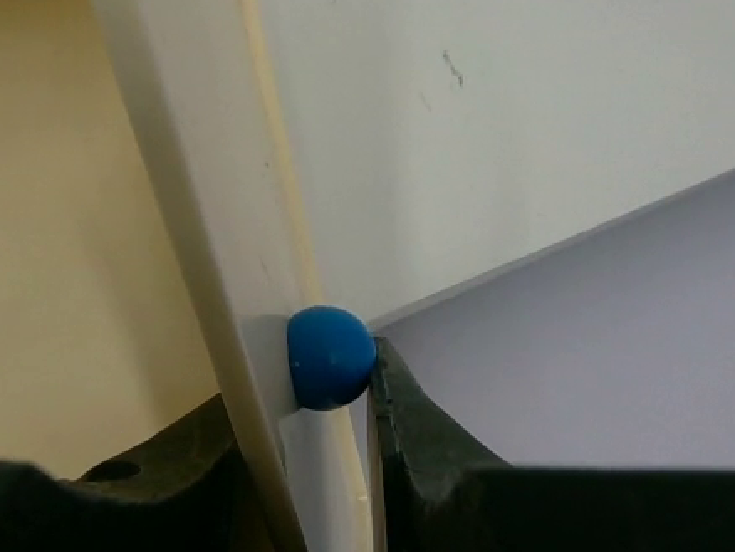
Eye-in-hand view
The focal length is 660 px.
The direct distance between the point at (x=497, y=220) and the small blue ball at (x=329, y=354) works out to 8.8 inches.
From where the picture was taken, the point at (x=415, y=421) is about 3.7 inches away.
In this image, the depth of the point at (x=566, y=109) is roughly 12.0 inches.
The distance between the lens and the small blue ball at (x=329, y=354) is 4.8 inches.
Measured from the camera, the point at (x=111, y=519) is 1.4 inches away.
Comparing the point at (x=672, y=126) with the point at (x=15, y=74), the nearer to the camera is the point at (x=15, y=74).
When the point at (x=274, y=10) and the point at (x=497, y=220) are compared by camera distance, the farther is the point at (x=497, y=220).
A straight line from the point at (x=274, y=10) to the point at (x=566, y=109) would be 5.9 inches long.
